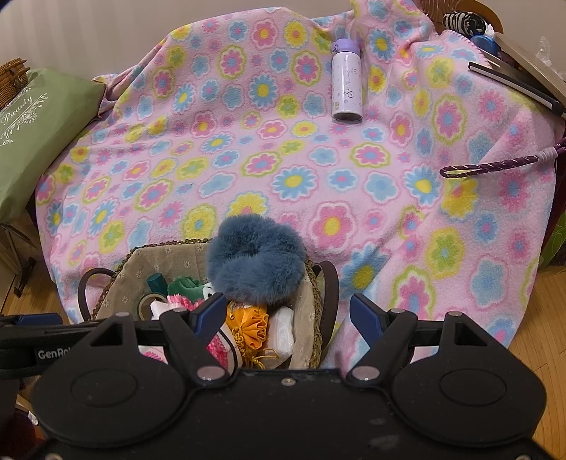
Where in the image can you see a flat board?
[512,84]

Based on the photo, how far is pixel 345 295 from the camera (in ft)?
0.963

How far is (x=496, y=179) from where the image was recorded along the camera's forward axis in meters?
0.209

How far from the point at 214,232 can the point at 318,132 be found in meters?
0.292

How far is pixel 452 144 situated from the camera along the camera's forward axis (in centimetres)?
28.5

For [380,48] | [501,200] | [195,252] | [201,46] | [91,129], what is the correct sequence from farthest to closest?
[91,129] → [201,46] → [380,48] → [195,252] → [501,200]

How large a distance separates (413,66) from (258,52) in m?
0.328

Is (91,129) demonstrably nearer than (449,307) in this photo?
No

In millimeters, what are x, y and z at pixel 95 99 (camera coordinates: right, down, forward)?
(-525, -363, 496)

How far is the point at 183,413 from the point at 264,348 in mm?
214

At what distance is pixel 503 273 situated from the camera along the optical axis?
0.218 m

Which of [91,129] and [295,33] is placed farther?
[91,129]

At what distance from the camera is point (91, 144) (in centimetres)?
48.8

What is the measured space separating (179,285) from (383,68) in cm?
54.3

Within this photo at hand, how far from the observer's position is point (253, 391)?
0.047 m

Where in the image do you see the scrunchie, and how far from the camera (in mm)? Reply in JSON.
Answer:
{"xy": [254, 262], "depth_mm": 259}

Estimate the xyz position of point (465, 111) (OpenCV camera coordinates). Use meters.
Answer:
(0.221, -0.155, 0.254)

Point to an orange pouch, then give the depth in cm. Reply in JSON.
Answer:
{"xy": [251, 325], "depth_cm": 23.5}

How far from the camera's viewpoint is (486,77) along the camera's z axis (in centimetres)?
21.2

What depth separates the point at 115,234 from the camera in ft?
1.139
